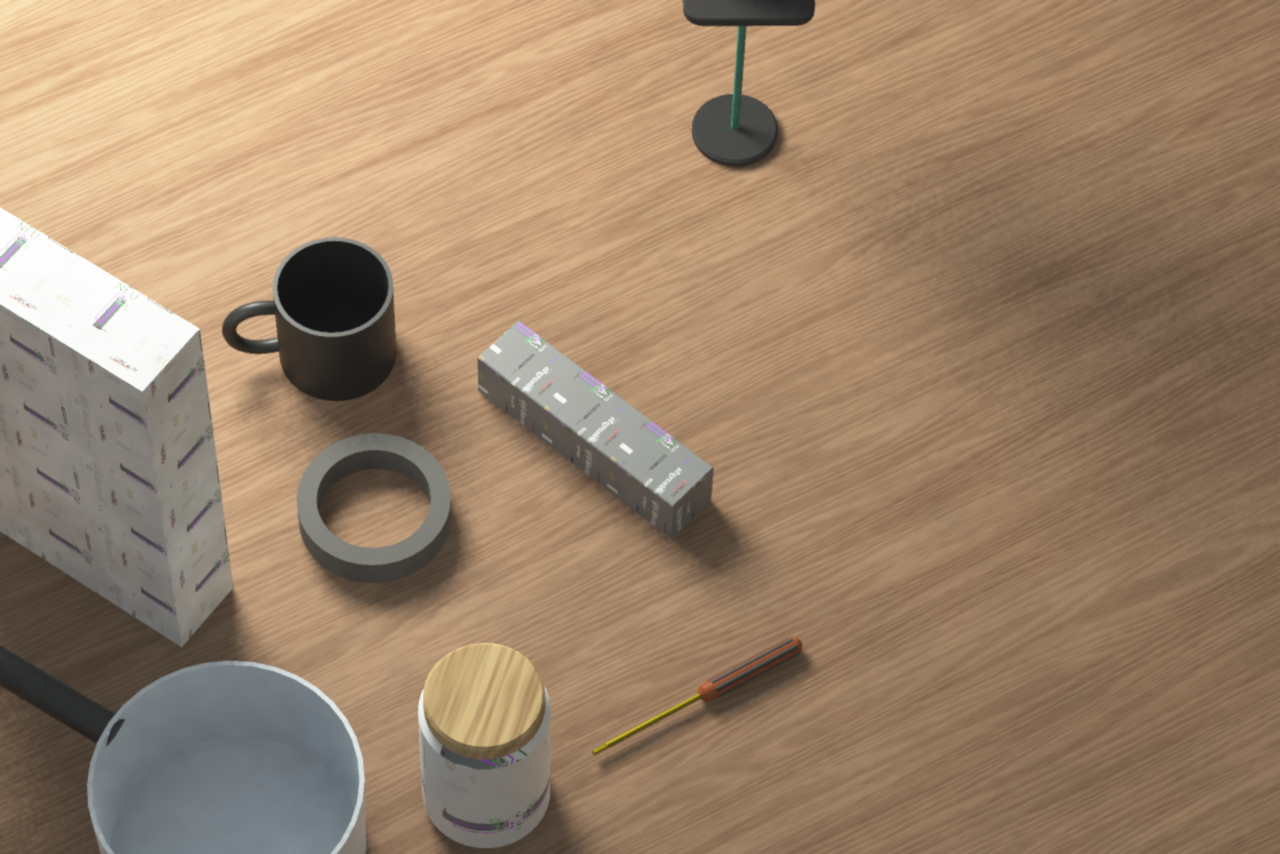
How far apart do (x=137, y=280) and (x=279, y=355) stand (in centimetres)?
12.2

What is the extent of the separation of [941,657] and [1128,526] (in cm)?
16.5

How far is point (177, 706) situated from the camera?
8.198 ft

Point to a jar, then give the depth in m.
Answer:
(485, 745), 2.404 m

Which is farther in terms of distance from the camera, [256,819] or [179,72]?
[179,72]

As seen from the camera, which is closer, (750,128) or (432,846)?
(432,846)

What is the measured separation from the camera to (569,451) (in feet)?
8.728

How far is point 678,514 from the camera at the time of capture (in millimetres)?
2621

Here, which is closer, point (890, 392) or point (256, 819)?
point (256, 819)

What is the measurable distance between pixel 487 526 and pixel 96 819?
36.7cm

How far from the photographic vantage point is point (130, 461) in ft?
7.915

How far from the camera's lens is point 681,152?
2.811 m

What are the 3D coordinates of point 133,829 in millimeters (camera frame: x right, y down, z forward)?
(-322, 256, 2512)

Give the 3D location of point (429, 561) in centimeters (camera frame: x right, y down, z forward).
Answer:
(-14.0, 8.9, 262.6)

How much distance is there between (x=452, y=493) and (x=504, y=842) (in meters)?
0.268

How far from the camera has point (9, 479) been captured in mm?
2553

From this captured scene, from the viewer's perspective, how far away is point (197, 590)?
2.560m

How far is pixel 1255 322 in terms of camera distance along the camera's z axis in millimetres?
2744
